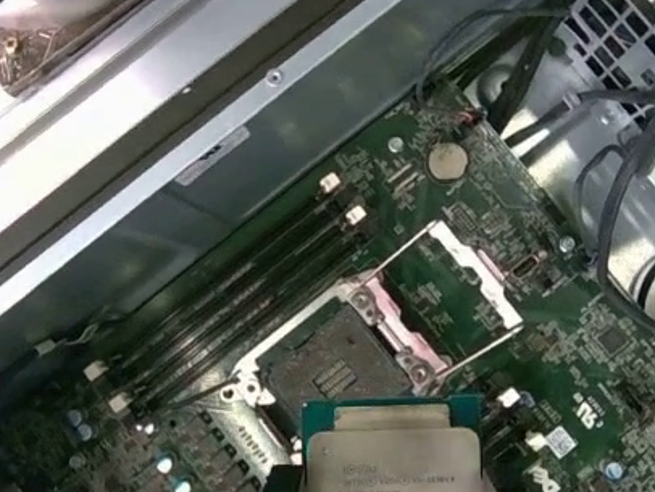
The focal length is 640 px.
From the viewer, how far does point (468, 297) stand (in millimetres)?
322

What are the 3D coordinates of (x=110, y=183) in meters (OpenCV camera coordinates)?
(-0.061, -0.018, 0.184)

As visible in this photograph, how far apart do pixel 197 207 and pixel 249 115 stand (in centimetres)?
8.7

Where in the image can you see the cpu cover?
(450,284)

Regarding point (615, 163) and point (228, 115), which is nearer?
point (228, 115)

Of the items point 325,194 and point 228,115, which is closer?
point 228,115

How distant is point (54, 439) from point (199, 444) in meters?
0.08

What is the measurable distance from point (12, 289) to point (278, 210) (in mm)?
162

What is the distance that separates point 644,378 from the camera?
0.31 m

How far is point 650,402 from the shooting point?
31.1 centimetres

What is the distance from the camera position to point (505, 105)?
336mm

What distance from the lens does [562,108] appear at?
33.9 cm

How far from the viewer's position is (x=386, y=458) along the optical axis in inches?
6.14

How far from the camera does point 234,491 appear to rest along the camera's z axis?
0.32 meters

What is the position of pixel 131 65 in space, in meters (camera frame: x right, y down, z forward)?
(-0.111, -0.103, 0.368)

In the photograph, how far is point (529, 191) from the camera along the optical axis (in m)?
0.32

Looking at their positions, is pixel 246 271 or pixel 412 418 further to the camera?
pixel 246 271

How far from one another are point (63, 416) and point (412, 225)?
0.20m
